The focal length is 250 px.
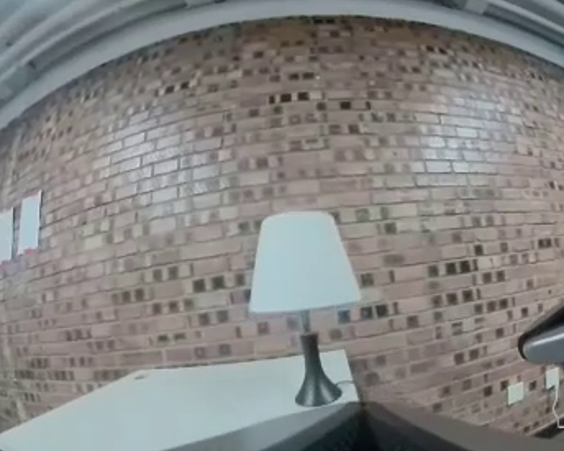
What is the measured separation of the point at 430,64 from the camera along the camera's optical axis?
3.367 feet

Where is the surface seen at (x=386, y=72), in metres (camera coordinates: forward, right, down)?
(1.028, 0.427, -0.727)

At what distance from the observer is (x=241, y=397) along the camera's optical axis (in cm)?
48.4

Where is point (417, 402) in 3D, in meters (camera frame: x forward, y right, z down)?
(0.655, 0.465, 0.644)

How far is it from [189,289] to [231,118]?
2.228ft

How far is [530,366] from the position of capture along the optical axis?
58.8cm

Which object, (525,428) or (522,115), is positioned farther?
(522,115)

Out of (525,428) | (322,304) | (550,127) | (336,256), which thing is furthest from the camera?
(550,127)

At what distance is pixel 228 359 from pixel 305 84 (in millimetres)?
1127

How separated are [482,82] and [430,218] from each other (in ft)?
2.927

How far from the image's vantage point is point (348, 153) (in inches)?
36.84

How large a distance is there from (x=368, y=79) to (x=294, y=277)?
1.031 m

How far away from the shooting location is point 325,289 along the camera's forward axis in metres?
0.394

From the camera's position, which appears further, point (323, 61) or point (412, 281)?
point (323, 61)

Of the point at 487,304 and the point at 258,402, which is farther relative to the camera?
the point at 487,304

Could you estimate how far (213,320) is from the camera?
84.8 centimetres

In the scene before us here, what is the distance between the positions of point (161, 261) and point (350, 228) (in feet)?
2.300

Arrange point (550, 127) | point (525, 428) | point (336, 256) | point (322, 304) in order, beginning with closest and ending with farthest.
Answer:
point (322, 304) < point (336, 256) < point (525, 428) < point (550, 127)

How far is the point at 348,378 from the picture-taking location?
48.4 cm

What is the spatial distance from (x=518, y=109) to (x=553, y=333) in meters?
1.491

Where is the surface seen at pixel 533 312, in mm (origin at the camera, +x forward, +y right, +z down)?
(652, 1054, 329)

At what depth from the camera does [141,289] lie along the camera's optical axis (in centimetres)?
91.8

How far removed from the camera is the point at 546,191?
78.2 centimetres
